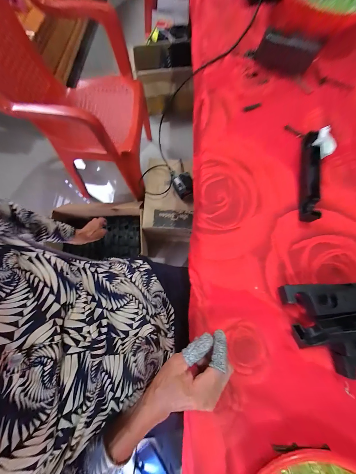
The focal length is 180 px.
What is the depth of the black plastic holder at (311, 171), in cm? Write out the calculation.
Edges: (310, 131), (310, 222)
Physical size ~ 19.1 cm
Size in the image = 222 - 131 = 91 px
Distance = focal length * physical size / size in the image = 180 * 19.1 / 91 = 37.8 cm
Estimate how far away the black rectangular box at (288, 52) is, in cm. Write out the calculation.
Edges: (260, 42), (313, 60)
Physical size ~ 14.4 cm
Size in the image = sqrt((313 - 260)**2 + (60 - 42)**2) = 56 px
Distance = focal length * physical size / size in the image = 180 * 14.4 / 56 = 46.3 cm
